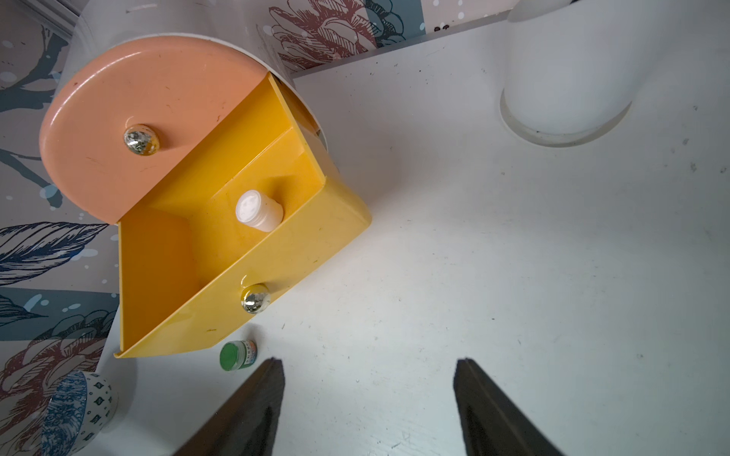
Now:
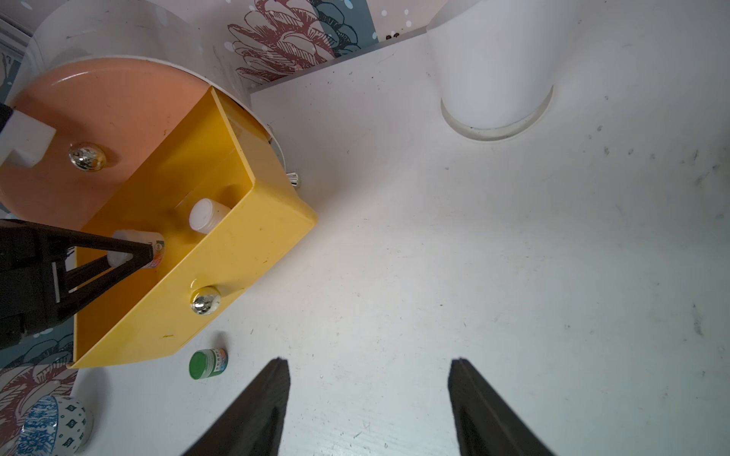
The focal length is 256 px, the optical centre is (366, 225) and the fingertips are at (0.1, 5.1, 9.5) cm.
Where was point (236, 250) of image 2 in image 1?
[294, 249]
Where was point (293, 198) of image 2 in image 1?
[354, 197]
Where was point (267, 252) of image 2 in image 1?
[321, 252]
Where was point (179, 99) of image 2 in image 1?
[237, 83]
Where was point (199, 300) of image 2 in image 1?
[250, 298]
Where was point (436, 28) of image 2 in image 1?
[519, 23]
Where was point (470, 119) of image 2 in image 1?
[537, 122]
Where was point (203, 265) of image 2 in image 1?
[258, 263]
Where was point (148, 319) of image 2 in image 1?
[197, 314]
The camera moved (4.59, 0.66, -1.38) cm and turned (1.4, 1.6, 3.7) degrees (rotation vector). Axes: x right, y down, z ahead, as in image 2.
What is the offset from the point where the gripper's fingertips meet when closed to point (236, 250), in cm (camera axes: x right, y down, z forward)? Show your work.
Match in image 1: (294, 249)
Lens distortion: small
With the camera's turn undone = (294, 249) rotated by (-1.4, -1.6, -3.7) degrees = (288, 260)
Disparity in x = 288 - 236 = 52 px
Pixels from centre = 288 - 366 = -78 px
Depth = (focal length * move right - pixels from centre * move ahead) / disparity = (256 * 4.59 - (-78) * (-1.38)) / 52 = (1175.04 - 107.64) / 52 = 1067.4 / 52 = 20.5 cm
Right of the camera = (x - centre x) * depth / focal length = (236 - 366) * 20.5 / 256 = -10.4 cm
Down from the camera = (y - centre y) * depth / focal length = (250 - 225) * 20.5 / 256 = 2.0 cm
From the fingertips = (right, down, depth) - fingertips = (-10.4, 2.0, 20.5) - (0.1, 5.1, 9.5) = (-10.5, -3.1, 11.0) cm
Would closing now pinch that exact spot? no
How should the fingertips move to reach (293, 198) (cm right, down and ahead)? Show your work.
Match in image 1: (354, 197)
Lens distortion: small
With the camera's turn undone = (354, 197) rotated by (-1.4, -1.6, -3.7) degrees = (345, 204)
Disparity in x = 345 - 293 = 52 px
Pixels from centre = 345 - 366 = -21 px
Depth = (focal length * move right - pixels from centre * move ahead) / disparity = (256 * 4.59 - (-21) * (-1.38)) / 52 = (1175.04 - 28.98) / 52 = 1146.06 / 52 = 22.0 cm
Right of the camera = (x - centre x) * depth / focal length = (293 - 366) * 22.0 / 256 = -6.3 cm
Down from the camera = (y - centre y) * depth / focal length = (198 - 225) * 22.0 / 256 = -2.3 cm
From the fingertips = (right, down, depth) - fingertips = (-6.3, -2.3, 22.0) - (0.1, 5.1, 9.5) = (-6.4, -7.4, 12.5) cm
Would closing now pinch that exact spot? no
